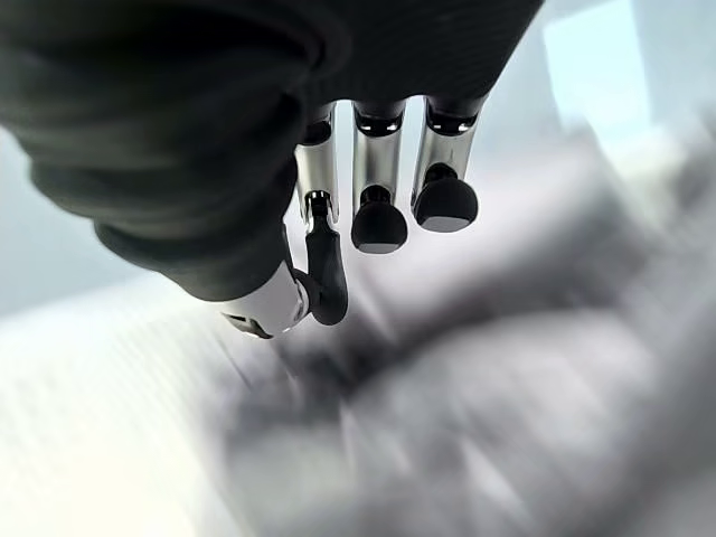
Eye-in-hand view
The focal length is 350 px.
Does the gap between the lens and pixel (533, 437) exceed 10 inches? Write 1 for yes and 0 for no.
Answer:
0
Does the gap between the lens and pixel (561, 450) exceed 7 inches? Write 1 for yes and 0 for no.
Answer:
0
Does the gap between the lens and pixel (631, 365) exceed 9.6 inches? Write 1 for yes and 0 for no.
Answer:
0
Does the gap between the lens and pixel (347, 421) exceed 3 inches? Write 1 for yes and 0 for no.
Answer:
1
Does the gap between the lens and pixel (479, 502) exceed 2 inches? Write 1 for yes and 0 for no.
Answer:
1
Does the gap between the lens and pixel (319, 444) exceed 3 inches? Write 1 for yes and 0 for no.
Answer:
1
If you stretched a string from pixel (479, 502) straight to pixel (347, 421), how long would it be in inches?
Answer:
Roughly 2.4 inches in a straight line.
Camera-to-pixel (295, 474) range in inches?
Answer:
That's 6.4 inches.
